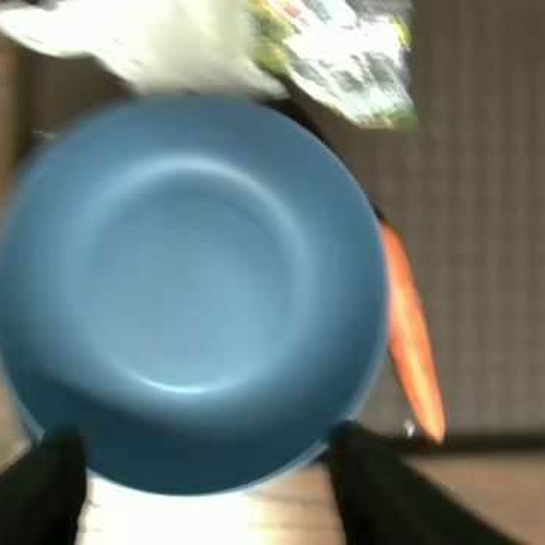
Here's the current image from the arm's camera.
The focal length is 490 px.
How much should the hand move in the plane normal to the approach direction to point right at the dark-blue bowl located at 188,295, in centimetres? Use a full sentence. To line the gripper up with the dark-blue bowl located at 188,295 in its own frame, it should move 0.9 centimetres left and 6.7 centimetres down.
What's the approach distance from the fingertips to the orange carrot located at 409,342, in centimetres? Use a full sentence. Only counting the approach direction, the orange carrot located at 409,342 is forward of the fingertip plane by 16.6 centimetres.
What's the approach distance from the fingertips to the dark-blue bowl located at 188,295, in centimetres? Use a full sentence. Only counting the approach direction, the dark-blue bowl located at 188,295 is forward of the fingertip plane by 18.3 centimetres.
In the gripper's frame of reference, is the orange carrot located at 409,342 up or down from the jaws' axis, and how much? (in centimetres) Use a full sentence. For the arm to point straight at the orange carrot located at 409,342, its up/down shift in the end effector's frame is 8.8 centimetres down.
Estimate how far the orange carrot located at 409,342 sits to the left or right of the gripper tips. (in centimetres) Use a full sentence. The horizontal offset in the image from the tool tip to the orange carrot located at 409,342 is 11.9 centimetres right.
